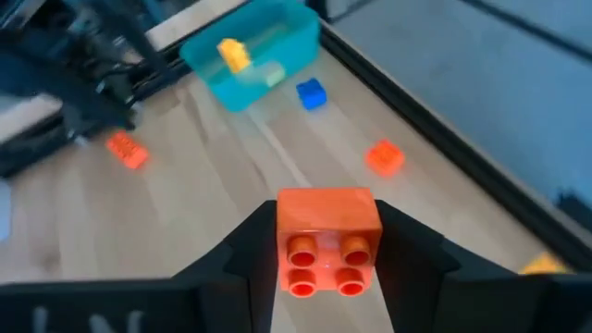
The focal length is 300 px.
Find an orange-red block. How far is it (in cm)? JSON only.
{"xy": [329, 227], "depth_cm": 9.2}
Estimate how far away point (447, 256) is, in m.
0.07
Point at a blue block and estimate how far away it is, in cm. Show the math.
Position in the image: (311, 91)
Opposite edges: (307, 81), (317, 106)
Size in pixels = √((317 − 307)² + (106 − 81)²) = 27 px
Real size ≈ 3.8 cm
Distance = focal length × real size / size in pixels = 300 × 3.8 / 27 = 42.2 cm
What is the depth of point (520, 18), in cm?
151.7
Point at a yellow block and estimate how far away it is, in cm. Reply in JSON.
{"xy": [231, 49], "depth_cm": 43.3}
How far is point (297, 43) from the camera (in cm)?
43.0
